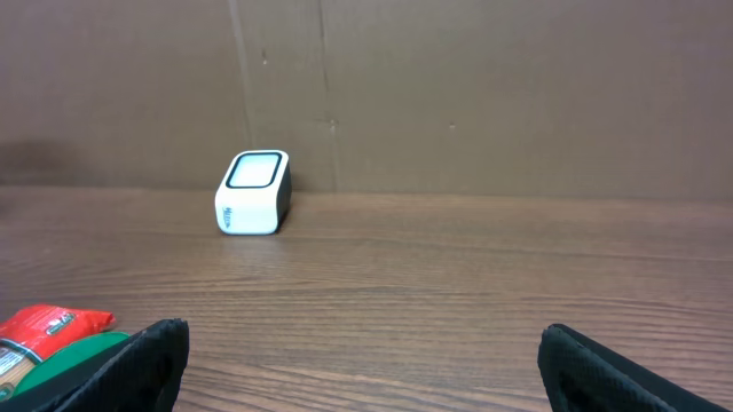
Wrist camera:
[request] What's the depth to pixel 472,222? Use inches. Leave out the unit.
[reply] 20.7
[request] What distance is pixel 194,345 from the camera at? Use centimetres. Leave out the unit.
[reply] 34.4
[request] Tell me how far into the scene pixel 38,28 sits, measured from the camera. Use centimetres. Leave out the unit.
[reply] 64.6
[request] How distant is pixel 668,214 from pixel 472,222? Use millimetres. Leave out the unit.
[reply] 273
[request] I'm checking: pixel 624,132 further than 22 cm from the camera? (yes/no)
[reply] yes
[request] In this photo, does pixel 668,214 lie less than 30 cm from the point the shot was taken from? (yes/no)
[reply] no
